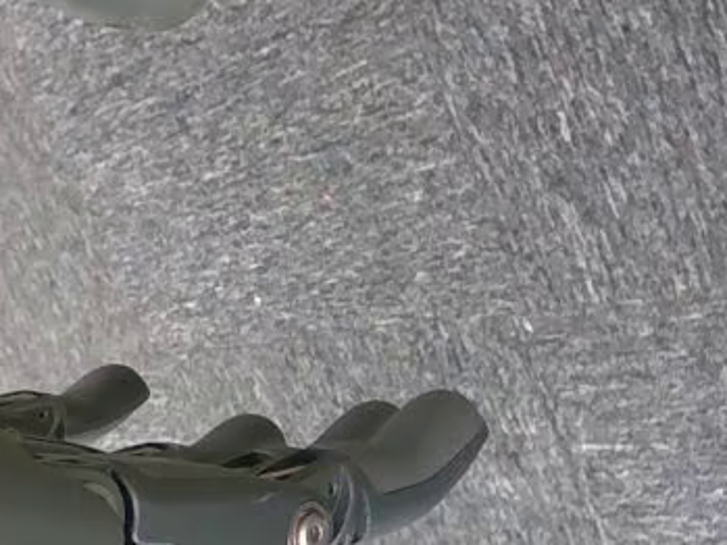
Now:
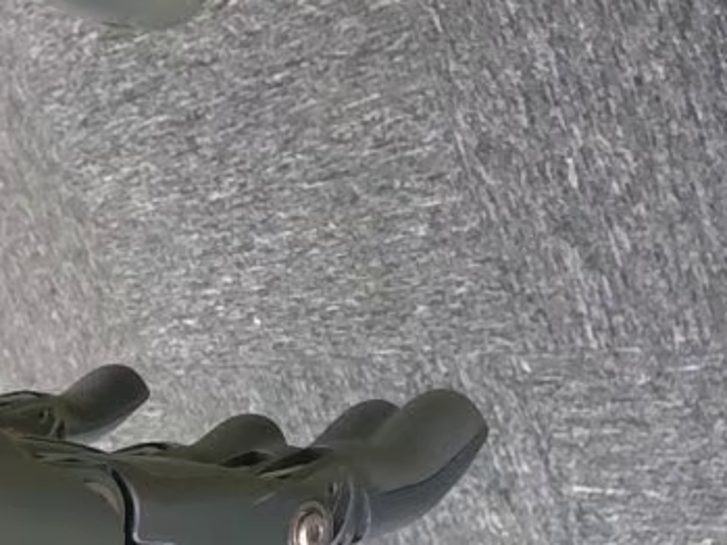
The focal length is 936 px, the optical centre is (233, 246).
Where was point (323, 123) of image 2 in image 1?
[313, 94]
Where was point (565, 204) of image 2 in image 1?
[559, 159]
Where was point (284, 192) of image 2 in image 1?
[277, 166]
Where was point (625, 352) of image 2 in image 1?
[627, 304]
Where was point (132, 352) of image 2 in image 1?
[134, 340]
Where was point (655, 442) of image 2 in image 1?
[661, 394]
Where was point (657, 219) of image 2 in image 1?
[651, 167]
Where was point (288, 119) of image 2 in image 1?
[277, 92]
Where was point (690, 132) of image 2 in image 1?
[681, 76]
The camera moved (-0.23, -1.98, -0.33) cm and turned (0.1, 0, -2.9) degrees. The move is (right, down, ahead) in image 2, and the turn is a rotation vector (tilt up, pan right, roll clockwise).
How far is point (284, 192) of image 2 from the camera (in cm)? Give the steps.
Match in image 1: (277, 166)
Lens distortion: small
With the camera's turn undone = (277, 166) rotated by (-0.1, 0, 2.9) degrees = (281, 170)
Disparity in y = 170 - 192 = -22 px
Pixels from centre = 170 - 246 = -76 px
Depth = (focal length × move down - pixels from centre × move ahead) / disparity = (936 × (-1.98) - (-76) × (-0.33)) / (-22) = (-1853.28 - 25.08) / (-22) = -1878.36 / (-22) = 85.4 cm
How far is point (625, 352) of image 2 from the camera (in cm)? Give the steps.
Match in image 1: (627, 304)
Lens distortion: small
With the camera's turn undone = (627, 304) rotated by (-0.1, 0, 2.9) degrees = (624, 326)
Disparity in y = 326 - 352 = -26 px
Pixels from centre = 326 - 246 = 80 px
Depth = (focal length × move down - pixels from centre × move ahead) / disparity = (936 × (-1.98) - 80 × (-0.33)) / (-26) = (-1853.28 - (-26.4)) / (-26) = -1826.88 / (-26) = 70.3 cm
